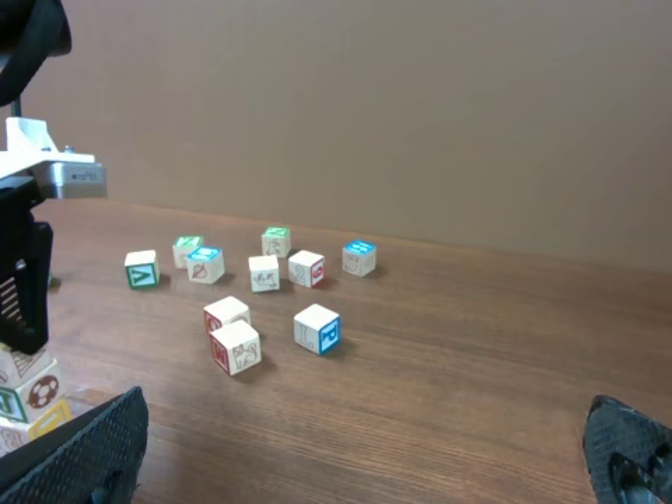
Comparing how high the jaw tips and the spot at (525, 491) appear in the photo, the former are higher.
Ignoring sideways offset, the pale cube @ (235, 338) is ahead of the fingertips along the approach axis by 24.1cm.
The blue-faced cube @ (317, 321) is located 31.2cm from the end effector's fingertips.
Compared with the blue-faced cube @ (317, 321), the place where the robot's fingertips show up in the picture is lower.
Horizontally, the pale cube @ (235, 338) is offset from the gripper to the left.
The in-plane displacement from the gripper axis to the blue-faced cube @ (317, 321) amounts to 4.6cm left and 15.3cm down.
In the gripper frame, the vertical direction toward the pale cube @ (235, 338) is down.
